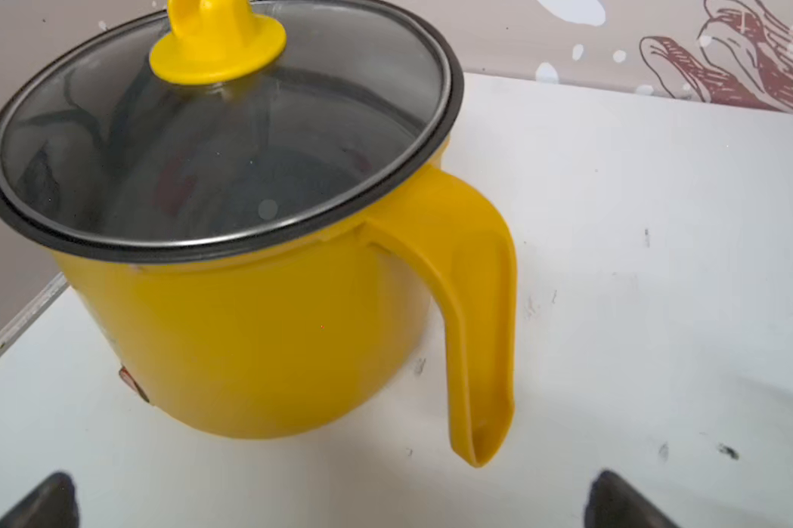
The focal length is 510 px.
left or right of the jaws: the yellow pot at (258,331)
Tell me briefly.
Left!
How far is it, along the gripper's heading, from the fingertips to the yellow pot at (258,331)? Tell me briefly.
The yellow pot at (258,331): 6.1 centimeters.
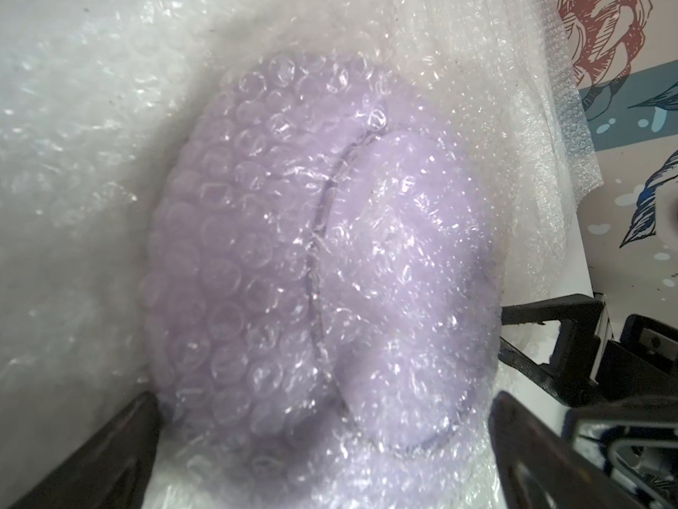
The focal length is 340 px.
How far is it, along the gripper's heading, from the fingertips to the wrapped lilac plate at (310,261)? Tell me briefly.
The wrapped lilac plate at (310,261): 1.9 centimeters.
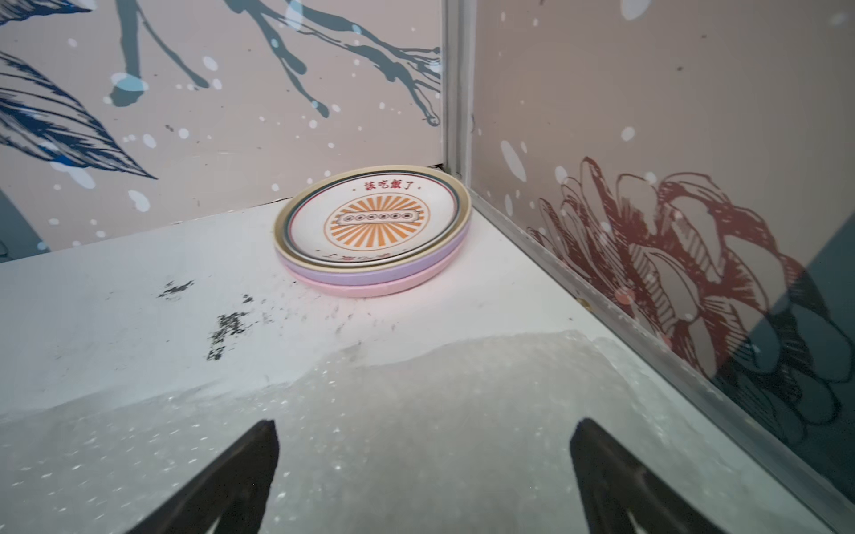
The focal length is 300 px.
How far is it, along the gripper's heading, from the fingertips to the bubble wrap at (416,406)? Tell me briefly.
The bubble wrap at (416,406): 7.3 centimeters.
